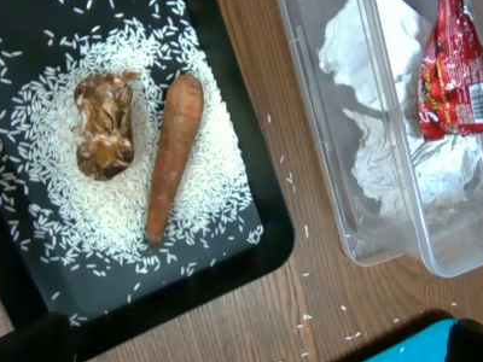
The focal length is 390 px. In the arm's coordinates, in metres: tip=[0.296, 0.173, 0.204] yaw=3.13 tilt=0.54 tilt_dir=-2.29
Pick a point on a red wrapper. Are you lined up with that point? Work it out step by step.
Red wrapper: at (458, 79)
Where the gripper would land: (158, 228)
Gap right in the picture ≈ 0.244 m
Gap up in the picture ≈ 0.123 m
Picture right, in the arm's axes = (cos(yaw), sin(yaw)) = (cos(3.13), sin(3.13)) = (-1.000, 0.012)
Picture up, in the arm's axes = (-sin(yaw), cos(yaw)) = (-0.012, -1.000)
Move = gap right × picture right + gap up × picture up = 0.244 × (-1.000, 0.012) + 0.123 × (-0.012, -1.000) = (-0.245, -0.120) m
Target = tip + move = (0.296, 0.173) + (-0.245, -0.120) = (0.051, 0.053) m
Distance to move = √((-0.245)² + (-0.120)²) = 0.273 m
Lined up (within 0.02 m)? 0.273 ≥ 0.02, so no
